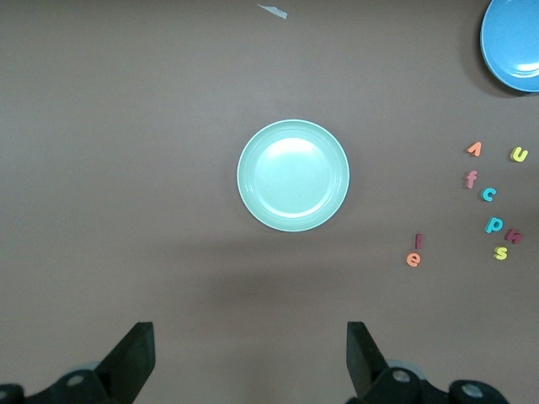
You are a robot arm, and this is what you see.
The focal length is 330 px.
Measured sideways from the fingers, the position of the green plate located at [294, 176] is 5.0 cm right.
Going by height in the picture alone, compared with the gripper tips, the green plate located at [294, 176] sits higher.
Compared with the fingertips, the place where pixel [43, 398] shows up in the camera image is lower.
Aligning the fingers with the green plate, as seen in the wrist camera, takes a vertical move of 7.8 cm up.
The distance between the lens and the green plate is 59.4 cm.
